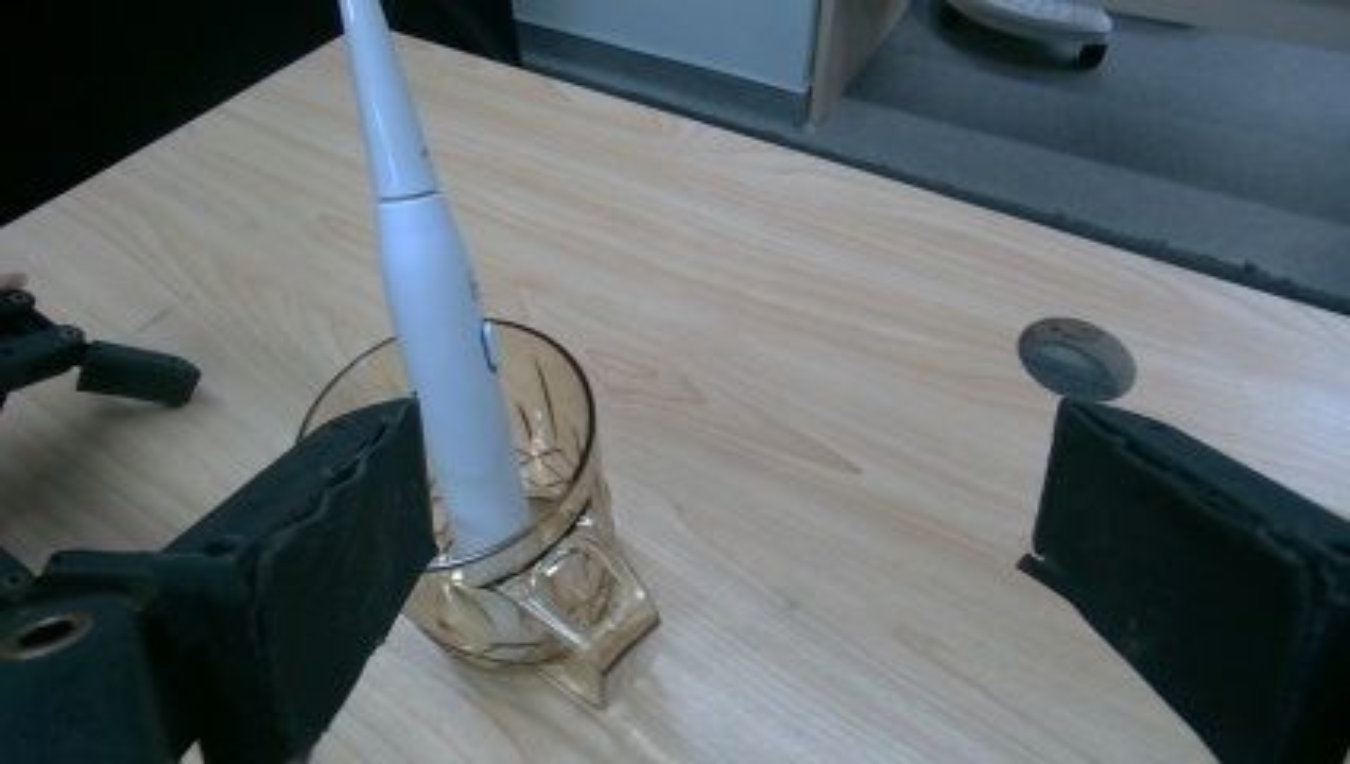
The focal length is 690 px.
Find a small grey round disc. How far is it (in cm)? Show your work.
Pixel: (1074, 354)
Edge pixels: (1020, 359), (1131, 359)
Size in the image = 1131 − 1020 = 111 px
Actual size ≈ 5.0 cm
Depth = focal length × actual size ÷ size in the image = 690 × 5.0 ÷ 111 = 31.1 cm
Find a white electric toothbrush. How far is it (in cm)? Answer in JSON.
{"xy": [437, 319], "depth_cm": 17.4}
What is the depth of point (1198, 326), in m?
0.319
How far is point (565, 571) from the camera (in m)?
0.172
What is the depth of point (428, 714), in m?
0.229
